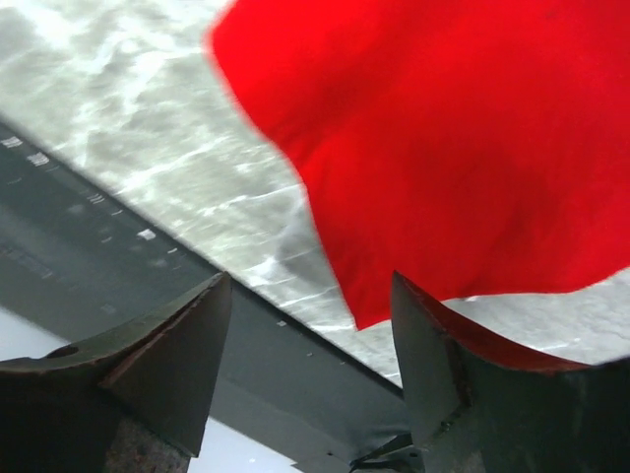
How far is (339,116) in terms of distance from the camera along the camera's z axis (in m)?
0.133

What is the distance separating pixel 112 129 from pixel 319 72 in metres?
0.084

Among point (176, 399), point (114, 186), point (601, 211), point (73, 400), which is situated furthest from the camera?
point (114, 186)

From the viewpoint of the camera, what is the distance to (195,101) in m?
0.137

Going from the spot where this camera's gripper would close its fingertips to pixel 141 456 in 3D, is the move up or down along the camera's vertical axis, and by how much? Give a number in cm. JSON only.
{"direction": "down", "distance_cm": 2.7}

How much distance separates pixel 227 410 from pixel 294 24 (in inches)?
9.17

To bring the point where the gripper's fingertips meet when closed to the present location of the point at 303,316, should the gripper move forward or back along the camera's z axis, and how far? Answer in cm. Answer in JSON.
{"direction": "forward", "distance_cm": 4.7}

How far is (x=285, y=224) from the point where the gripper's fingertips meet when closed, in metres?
0.029

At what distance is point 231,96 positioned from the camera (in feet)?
0.439

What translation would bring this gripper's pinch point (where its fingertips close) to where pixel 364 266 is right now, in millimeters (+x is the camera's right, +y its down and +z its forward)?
(23, -5, 20)

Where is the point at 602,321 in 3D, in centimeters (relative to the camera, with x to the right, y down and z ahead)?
(12.5, 3.9, 17.1)

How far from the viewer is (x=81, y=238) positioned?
0.182 metres

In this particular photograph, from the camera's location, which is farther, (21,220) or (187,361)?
(21,220)

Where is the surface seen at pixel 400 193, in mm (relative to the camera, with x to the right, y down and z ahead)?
(29, -15, 146)

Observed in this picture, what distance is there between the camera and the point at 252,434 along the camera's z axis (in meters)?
0.271

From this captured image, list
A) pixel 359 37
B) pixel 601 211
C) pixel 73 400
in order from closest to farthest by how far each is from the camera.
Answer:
1. pixel 73 400
2. pixel 359 37
3. pixel 601 211

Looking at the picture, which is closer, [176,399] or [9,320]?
[176,399]

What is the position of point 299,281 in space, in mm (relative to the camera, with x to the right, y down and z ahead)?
(-11, 22, 182)

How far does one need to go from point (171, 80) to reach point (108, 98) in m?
0.027

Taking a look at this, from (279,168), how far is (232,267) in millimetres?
59

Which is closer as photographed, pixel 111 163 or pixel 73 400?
pixel 73 400

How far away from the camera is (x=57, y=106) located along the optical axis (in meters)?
0.146

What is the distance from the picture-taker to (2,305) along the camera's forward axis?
219 mm

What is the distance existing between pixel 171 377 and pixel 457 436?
6.5cm

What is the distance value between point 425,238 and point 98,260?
0.155 meters

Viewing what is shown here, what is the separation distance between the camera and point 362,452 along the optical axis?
269 millimetres

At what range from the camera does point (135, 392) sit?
2.94 inches
